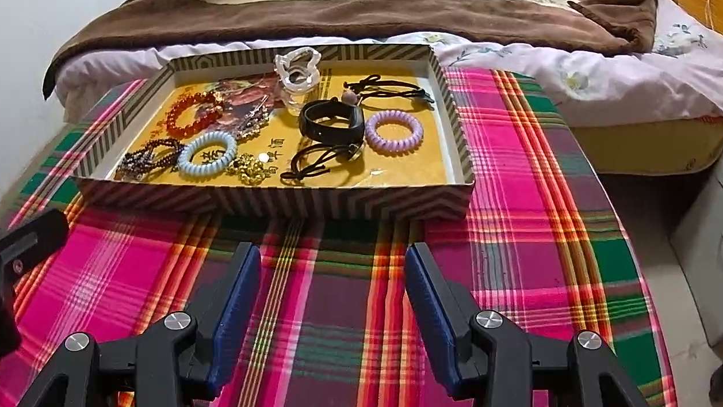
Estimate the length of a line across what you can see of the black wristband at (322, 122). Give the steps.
Physical size ≈ 5.2 cm
Edge pixels: (299, 122), (364, 122)
Size in pixels = 364 − 299 = 65 px
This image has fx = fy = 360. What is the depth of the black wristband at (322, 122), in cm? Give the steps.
Depth = focal length × physical size ÷ size in pixels = 360 × 5.2 ÷ 65 = 28.8 cm
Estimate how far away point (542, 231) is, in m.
0.22
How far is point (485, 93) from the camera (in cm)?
35.9
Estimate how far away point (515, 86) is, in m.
0.37
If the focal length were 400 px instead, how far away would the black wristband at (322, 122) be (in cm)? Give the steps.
Depth = focal length × physical size ÷ size in pixels = 400 × 5.2 ÷ 65 = 32.0 cm
